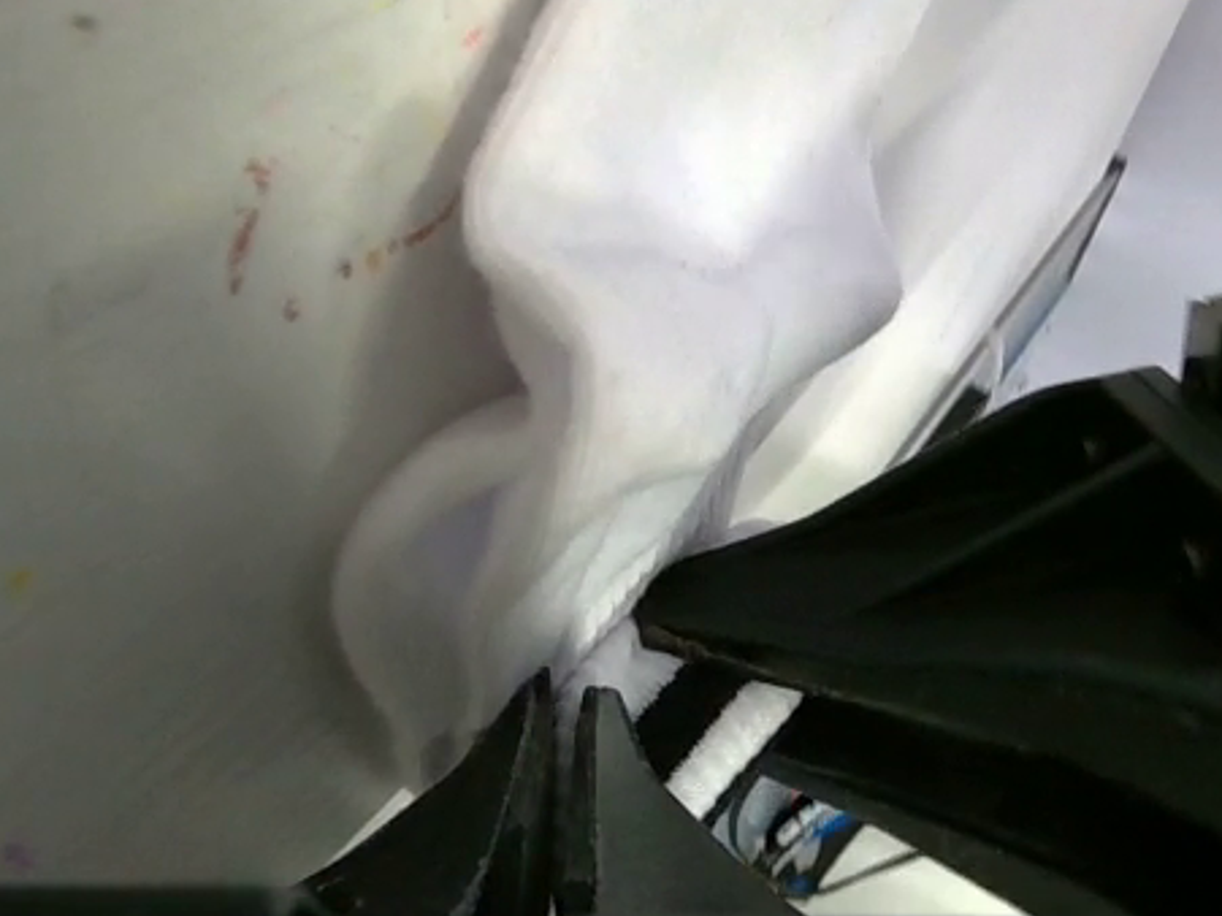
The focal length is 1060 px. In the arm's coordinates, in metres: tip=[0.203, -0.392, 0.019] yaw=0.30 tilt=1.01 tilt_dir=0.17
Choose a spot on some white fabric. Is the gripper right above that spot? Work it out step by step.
White fabric: pixel (776, 136)
Going straight down, the gripper lands at: (571, 704)
Gap right in the picture ~ 0.045 m
Gap up in the picture ~ 0.064 m
Picture right, in the arm's axes = (cos(yaw), sin(yaw)) = (cos(0.30), sin(0.30)) = (0.955, 0.296)
Picture up, in the arm's axes = (-sin(yaw), cos(yaw)) = (-0.296, 0.955)
Move = gap right * picture right + gap up * picture up = 0.045 * (0.955, 0.296) + 0.064 * (-0.296, 0.955) = (0.024, 0.074) m
Target = tip + move = (0.203, -0.392) + (0.024, 0.074) = (0.227, -0.318) m
Length of the move = sqrt(0.024**2 + 0.074**2) = 0.078 m
Lined up (within 0.02 m)? 0.078 >= 0.02, so no
